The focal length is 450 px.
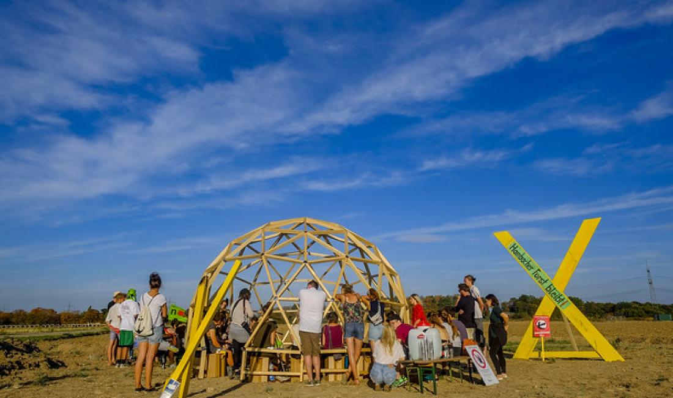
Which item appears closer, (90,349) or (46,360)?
(46,360)

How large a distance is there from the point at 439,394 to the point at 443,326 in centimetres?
206

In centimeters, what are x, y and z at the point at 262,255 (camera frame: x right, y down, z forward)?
(-175, 134, 1053)

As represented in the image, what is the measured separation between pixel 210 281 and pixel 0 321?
159ft

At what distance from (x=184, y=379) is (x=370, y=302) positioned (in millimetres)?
3768

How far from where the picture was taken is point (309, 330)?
27.7ft

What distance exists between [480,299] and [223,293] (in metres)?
6.13

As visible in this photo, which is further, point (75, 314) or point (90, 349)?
point (75, 314)

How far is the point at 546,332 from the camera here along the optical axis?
36.7 ft

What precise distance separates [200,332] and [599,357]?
10.2 m

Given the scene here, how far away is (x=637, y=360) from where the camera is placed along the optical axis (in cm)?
1091

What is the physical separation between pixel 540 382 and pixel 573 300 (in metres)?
37.9

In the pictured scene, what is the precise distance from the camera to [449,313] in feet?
34.3

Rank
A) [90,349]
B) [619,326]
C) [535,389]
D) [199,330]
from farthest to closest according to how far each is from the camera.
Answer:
[619,326] → [90,349] → [535,389] → [199,330]

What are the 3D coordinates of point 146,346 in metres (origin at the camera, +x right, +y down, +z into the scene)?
(-3.21, 2.50, 7.54)

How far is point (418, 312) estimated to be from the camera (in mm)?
9953

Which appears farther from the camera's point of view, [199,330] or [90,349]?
[90,349]

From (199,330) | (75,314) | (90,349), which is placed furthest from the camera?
(75,314)

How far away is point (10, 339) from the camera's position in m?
13.0

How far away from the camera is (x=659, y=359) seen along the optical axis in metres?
11.1

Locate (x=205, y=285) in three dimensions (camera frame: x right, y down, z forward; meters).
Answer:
(-1.99, 1.31, 6.80)

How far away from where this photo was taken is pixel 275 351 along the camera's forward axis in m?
9.23

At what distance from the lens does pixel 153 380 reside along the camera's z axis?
919 centimetres
